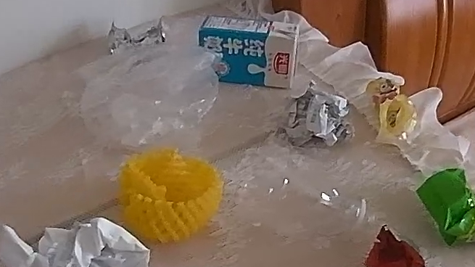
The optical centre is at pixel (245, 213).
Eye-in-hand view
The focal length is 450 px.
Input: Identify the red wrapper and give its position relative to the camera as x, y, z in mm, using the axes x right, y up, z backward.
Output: (118, -45, -327)
